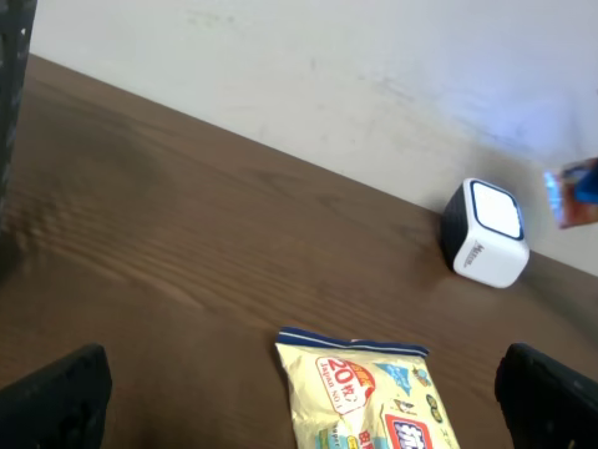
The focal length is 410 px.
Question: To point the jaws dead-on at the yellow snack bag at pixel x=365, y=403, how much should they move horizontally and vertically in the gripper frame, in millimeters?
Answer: right 43, down 139

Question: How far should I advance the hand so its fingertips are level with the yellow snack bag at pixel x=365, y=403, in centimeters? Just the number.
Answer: 10.7

